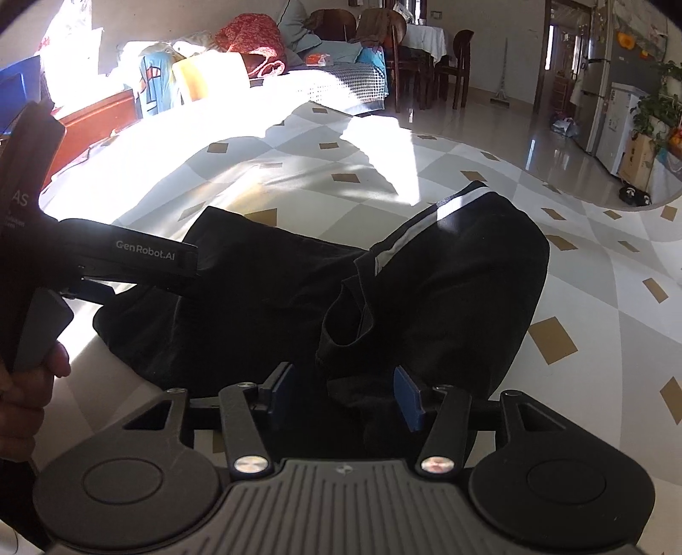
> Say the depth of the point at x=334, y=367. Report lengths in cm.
around 20.1 centimeters
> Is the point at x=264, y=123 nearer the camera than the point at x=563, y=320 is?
no
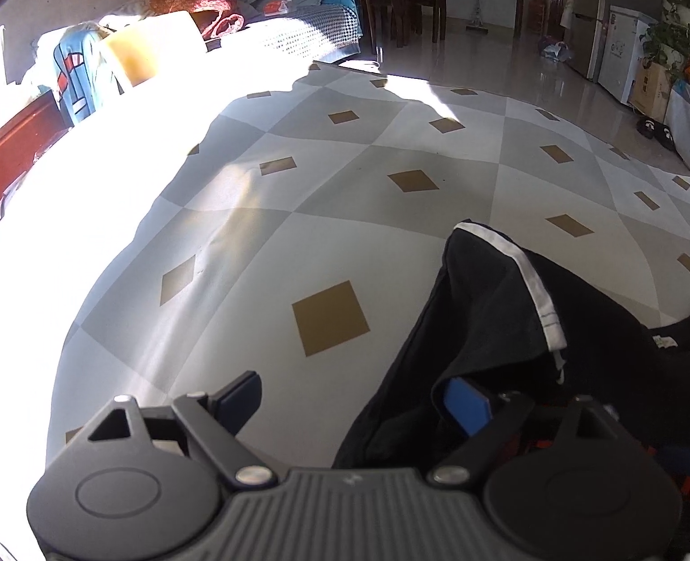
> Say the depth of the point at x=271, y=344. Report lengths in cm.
around 20.7 centimeters
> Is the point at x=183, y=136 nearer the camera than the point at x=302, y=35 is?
yes
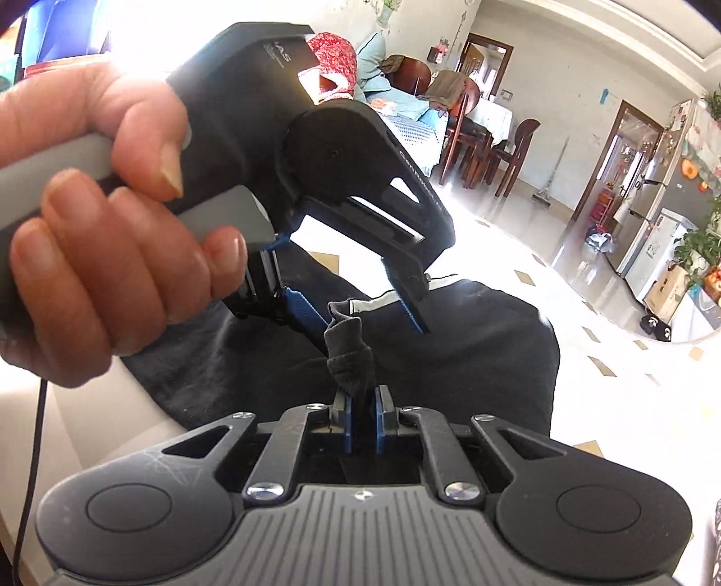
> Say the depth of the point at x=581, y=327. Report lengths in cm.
around 49.6 centimeters
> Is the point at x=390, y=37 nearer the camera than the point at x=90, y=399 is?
no
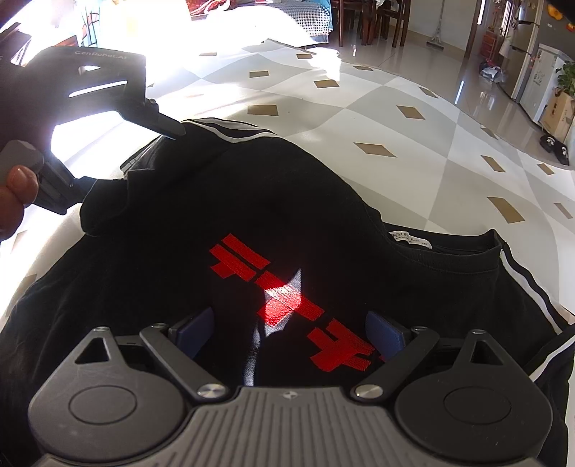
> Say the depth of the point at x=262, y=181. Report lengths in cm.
around 17.7 centimeters
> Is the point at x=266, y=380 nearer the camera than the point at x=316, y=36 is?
yes
